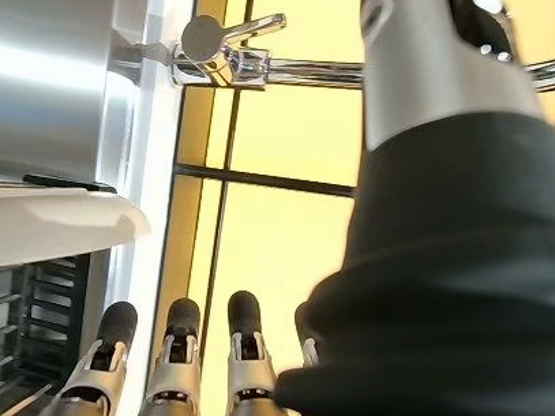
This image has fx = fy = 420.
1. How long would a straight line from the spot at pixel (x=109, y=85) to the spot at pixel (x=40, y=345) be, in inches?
10.7 in
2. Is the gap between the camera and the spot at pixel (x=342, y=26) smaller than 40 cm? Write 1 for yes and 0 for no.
0
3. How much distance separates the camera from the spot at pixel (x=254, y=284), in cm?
53.6 cm
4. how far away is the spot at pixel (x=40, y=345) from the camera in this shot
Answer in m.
0.386 m
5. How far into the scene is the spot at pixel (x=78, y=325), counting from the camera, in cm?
38.7 cm
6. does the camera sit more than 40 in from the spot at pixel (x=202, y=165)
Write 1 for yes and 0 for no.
0
